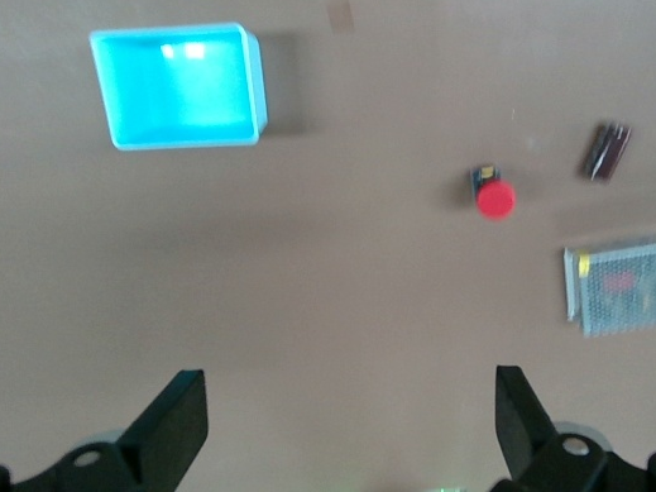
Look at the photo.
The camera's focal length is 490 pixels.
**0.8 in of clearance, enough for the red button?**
nope

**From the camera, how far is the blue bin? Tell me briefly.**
21.0 in or so.

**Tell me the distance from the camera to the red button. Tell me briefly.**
The red button sits about 19.3 in away.

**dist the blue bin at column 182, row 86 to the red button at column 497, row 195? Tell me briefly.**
Close to 14.0 in.

